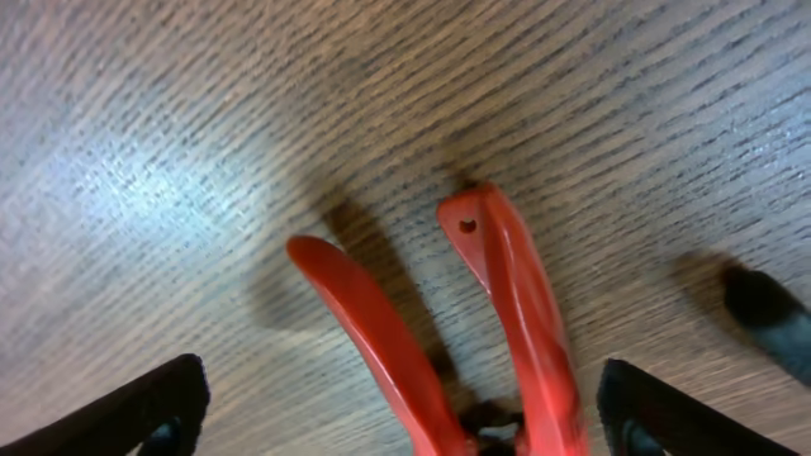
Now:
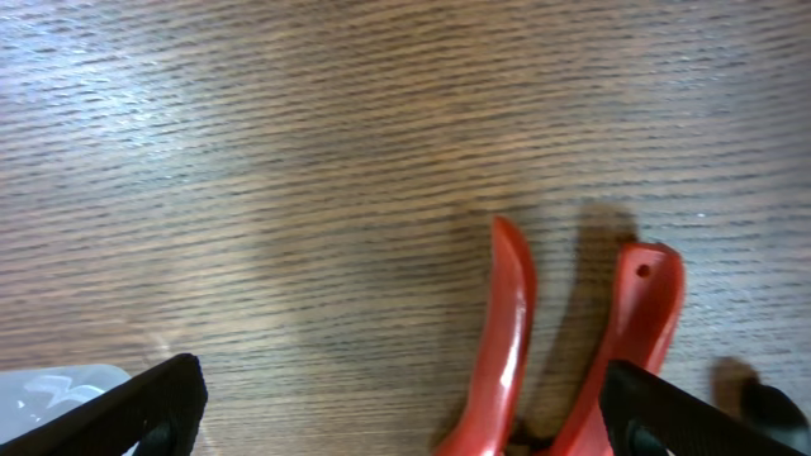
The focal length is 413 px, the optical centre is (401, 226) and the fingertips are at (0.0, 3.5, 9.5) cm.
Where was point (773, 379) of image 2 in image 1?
[757, 259]
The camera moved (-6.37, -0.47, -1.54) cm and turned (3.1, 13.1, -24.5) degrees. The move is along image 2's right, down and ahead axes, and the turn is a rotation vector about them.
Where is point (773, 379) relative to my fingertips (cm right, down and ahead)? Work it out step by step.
Same point in image 1: (757, 259)
Lens distortion: small
Without the rotation = (757, 259) rotated by (-3.1, -13.1, 24.5) degrees = (581, 383)
Parallax in x = 581 - 773 = -192 px
Pixels from centre = 581 - 401 = 180 px
Depth = (focal length · move right - pixels from centre · move ahead) / parallax = (413 · (-6.37) - 180 · (-1.54)) / (-192) = (-2630.81 - (-277.2)) / (-192) = -2353.61 / (-192) = 12.3 cm
Right of the camera = (x - centre x) · depth / focal length = (773 - 401) · 12.3 / 413 = 11.1 cm
Down from the camera = (y - centre y) · depth / focal length = (379 - 226) · 12.3 / 413 = 4.6 cm
Offset = (right, down, depth) - fingertips = (11.1, 4.6, 12.3) - (0.0, 3.5, 9.5) = (11.1, 1.1, 2.8) cm
Between the fingers? no
